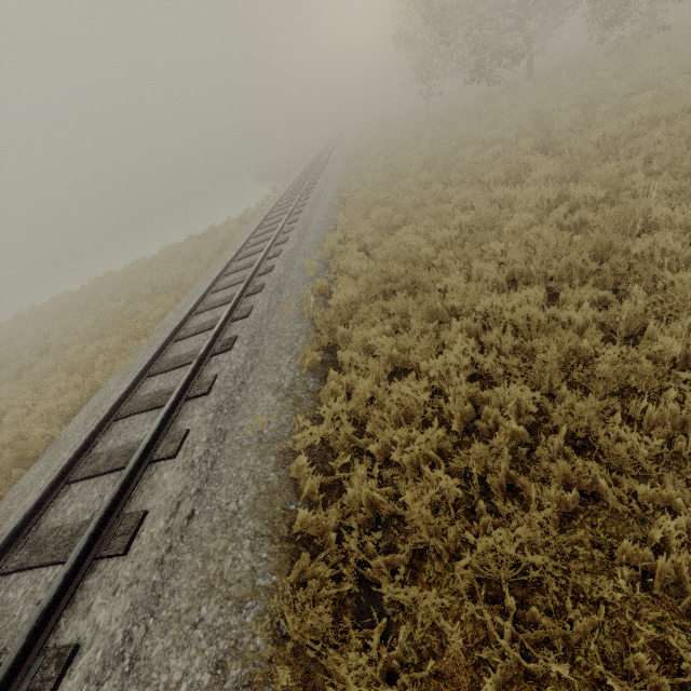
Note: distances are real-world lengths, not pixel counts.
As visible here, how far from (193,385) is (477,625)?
16.8 ft

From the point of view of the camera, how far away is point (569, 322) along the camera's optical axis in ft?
15.9

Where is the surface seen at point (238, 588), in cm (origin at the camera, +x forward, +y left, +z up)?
(315, 98, -222)

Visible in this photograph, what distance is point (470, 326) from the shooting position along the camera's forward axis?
5176 mm

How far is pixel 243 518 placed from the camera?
3.69 metres

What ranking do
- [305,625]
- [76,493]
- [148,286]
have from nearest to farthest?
1. [305,625]
2. [76,493]
3. [148,286]

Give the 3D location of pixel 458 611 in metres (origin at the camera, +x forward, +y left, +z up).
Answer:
(2.82, -0.92, -2.17)

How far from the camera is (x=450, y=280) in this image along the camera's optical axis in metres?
6.01

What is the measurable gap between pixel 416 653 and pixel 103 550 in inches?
133

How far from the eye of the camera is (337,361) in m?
6.05

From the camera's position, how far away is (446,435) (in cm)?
407

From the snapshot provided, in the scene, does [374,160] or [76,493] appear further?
[374,160]

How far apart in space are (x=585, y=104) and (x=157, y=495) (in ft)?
54.1

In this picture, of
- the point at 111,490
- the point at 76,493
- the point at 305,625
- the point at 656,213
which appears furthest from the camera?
the point at 656,213

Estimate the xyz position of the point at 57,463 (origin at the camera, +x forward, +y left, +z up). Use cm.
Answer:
(578, 481, -198)

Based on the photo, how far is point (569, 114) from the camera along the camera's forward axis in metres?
11.8

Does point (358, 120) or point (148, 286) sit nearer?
point (148, 286)

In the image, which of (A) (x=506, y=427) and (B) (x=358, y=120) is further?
(B) (x=358, y=120)

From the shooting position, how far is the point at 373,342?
5645 mm

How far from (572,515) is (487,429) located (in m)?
1.09
